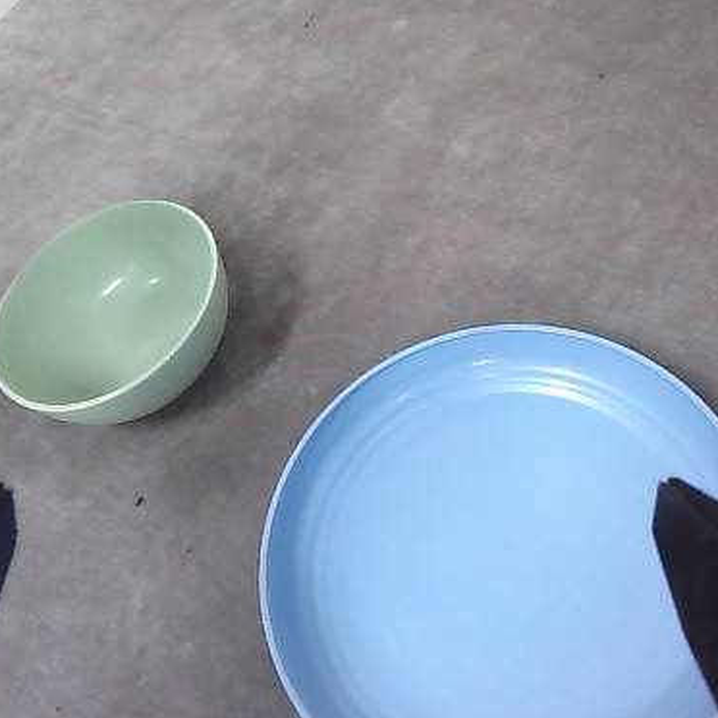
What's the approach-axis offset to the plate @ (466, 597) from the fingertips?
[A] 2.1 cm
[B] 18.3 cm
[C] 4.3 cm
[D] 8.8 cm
B
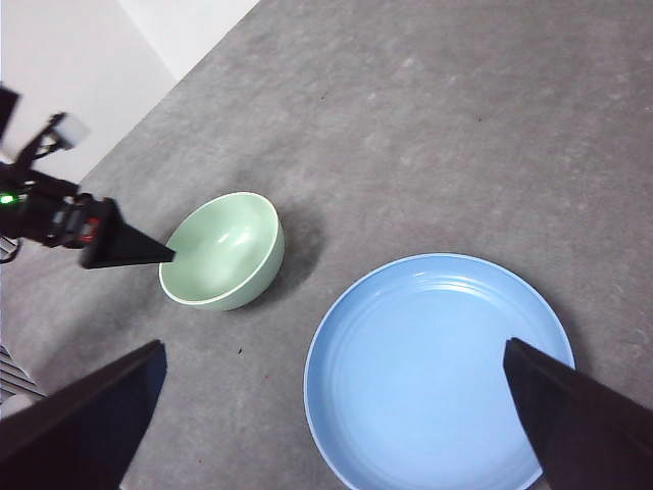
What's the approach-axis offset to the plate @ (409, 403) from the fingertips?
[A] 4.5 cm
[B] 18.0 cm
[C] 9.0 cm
B
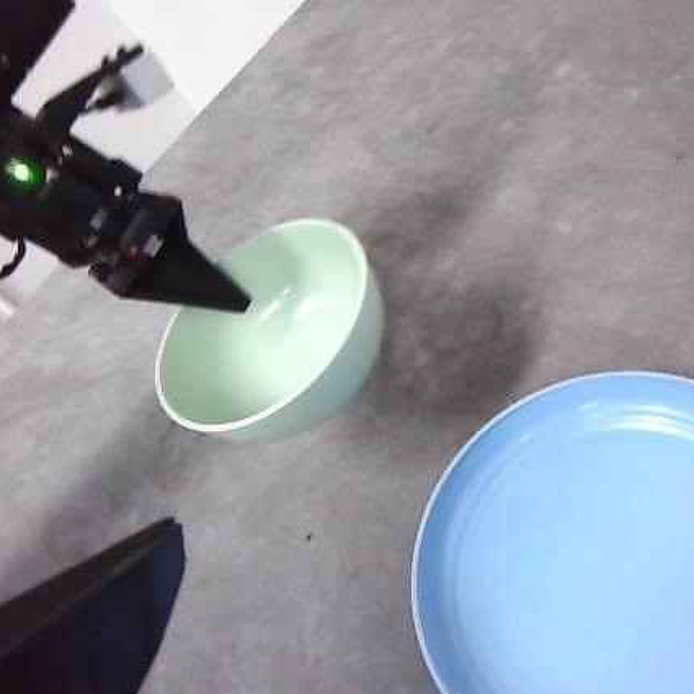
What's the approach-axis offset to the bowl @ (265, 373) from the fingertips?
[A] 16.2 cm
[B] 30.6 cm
B
